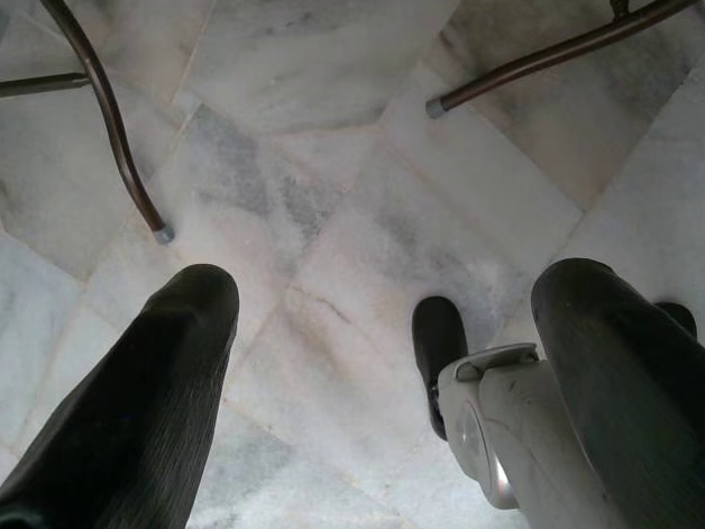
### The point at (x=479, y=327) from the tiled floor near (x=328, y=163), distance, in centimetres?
31 centimetres

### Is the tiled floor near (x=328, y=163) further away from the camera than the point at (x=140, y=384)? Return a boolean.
true

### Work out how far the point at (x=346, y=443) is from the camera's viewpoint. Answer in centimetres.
62 centimetres

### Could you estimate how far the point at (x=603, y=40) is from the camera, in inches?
19 inches

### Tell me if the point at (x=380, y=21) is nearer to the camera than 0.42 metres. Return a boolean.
false

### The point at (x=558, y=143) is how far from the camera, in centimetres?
60 centimetres

